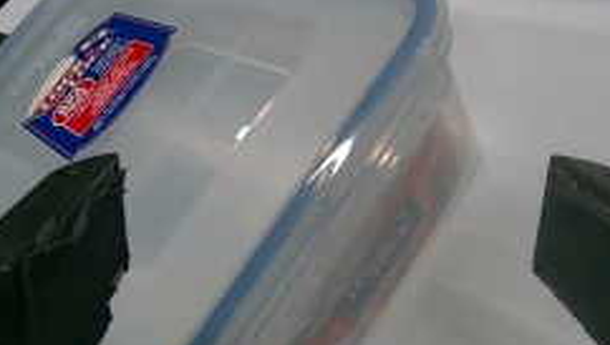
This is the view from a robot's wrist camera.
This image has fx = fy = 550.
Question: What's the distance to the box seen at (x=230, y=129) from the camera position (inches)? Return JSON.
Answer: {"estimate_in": 5}

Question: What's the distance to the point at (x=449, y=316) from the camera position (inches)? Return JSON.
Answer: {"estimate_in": 6}

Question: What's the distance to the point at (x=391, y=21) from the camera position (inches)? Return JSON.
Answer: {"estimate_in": 5}

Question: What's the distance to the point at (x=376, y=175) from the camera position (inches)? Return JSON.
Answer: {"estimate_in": 5}

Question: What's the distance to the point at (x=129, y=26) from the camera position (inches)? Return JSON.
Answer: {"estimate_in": 7}

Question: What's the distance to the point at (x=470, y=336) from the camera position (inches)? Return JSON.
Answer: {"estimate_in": 6}

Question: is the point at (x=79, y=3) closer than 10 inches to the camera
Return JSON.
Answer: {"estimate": true}

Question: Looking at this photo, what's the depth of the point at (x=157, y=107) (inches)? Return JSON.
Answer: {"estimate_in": 6}

